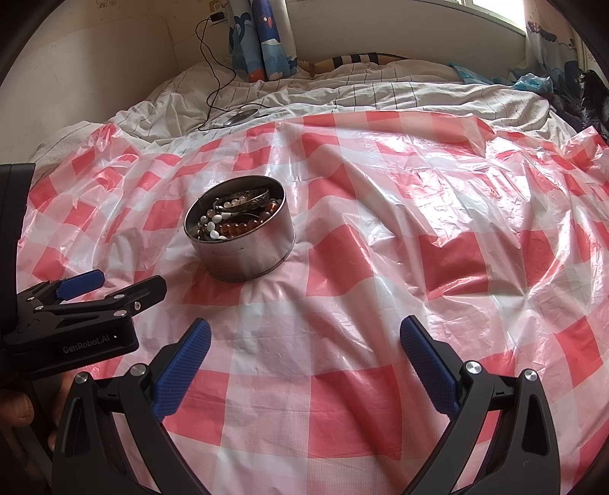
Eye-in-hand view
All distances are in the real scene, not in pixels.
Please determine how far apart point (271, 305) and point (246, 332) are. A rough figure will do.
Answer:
0.03 meters
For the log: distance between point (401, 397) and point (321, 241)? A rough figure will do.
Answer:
0.14 meters
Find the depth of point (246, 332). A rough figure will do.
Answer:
0.16 meters
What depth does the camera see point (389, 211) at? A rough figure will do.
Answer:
0.19 meters
